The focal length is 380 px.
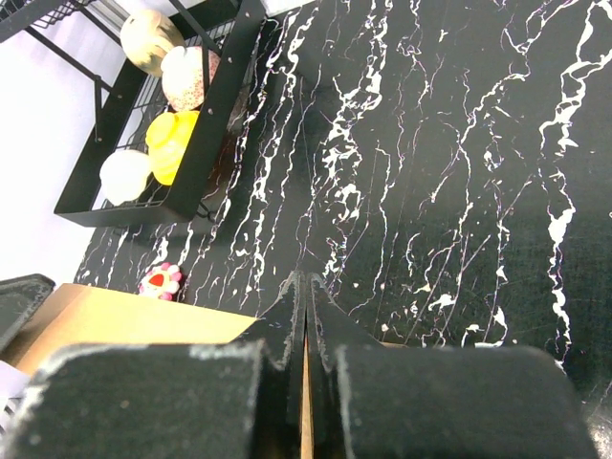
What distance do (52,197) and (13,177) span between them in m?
0.061

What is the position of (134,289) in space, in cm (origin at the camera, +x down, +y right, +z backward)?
(8.1, -25.7, -54.6)

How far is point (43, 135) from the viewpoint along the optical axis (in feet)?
2.062

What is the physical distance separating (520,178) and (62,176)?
705mm

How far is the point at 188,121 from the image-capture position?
516 mm

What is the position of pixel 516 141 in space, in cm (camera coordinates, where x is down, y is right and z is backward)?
(-7.8, 17.3, -31.1)

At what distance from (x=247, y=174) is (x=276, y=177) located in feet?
0.181

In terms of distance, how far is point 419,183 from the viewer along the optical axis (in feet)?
1.143

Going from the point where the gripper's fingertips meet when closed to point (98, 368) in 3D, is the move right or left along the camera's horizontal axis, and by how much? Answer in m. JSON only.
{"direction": "left", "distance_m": 0.017}

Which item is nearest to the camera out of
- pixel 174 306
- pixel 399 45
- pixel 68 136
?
pixel 174 306

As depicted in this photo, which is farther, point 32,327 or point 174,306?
point 32,327

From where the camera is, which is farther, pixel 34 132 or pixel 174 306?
pixel 34 132

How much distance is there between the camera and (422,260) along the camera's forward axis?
32.0 cm

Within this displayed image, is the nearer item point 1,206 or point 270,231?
point 270,231

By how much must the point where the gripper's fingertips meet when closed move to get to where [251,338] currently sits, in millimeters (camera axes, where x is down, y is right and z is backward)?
(5, -11, 64)

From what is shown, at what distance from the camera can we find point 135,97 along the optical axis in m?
0.710

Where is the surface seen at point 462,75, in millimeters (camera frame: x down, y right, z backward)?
(-155, 149, -363)

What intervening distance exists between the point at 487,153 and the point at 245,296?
28.2 cm

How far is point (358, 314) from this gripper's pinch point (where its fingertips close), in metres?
0.199

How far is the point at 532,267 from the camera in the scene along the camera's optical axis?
0.272 meters

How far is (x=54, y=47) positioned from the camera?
1.927ft

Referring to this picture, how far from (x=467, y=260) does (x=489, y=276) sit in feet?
0.069

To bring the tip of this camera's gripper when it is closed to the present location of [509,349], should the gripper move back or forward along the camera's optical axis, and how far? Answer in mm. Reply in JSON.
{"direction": "back", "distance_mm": 116}

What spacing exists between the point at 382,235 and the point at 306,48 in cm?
32.0

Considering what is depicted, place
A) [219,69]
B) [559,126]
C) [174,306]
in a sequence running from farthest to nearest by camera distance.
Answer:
[219,69], [559,126], [174,306]

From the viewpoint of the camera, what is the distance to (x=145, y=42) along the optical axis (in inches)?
24.56

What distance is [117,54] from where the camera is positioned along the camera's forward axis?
0.710 metres
